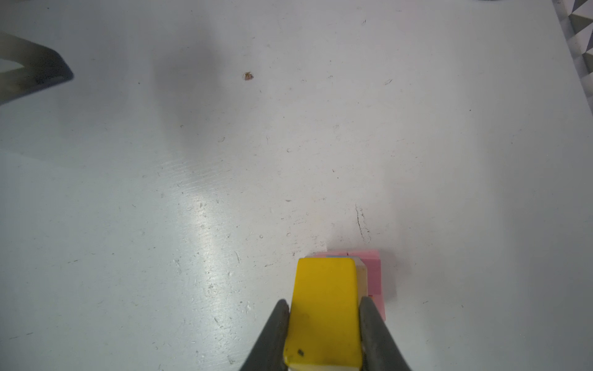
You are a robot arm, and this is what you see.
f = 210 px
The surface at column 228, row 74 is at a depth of 24.5 cm.
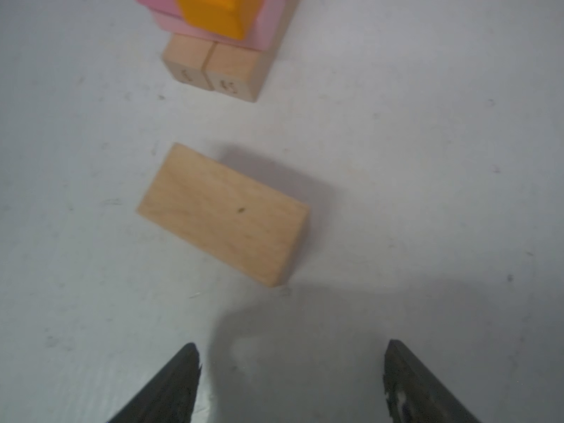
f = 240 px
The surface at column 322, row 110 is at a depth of 12.2 cm.
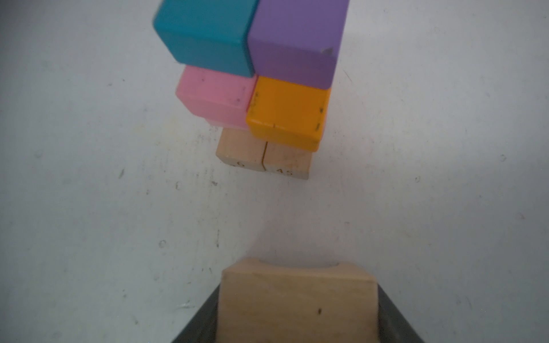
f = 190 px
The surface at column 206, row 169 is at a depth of 11.2 cm.
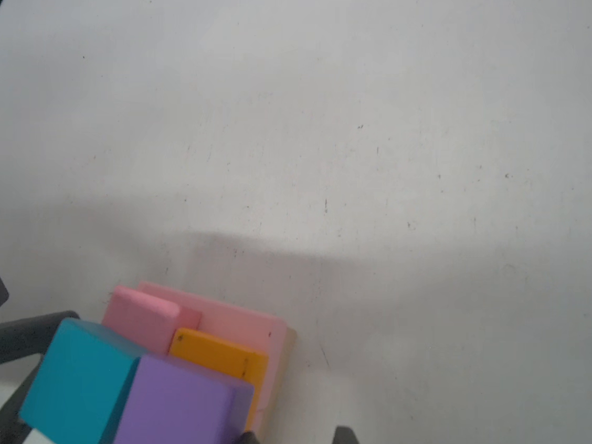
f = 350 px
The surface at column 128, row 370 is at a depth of 8.7 cm.
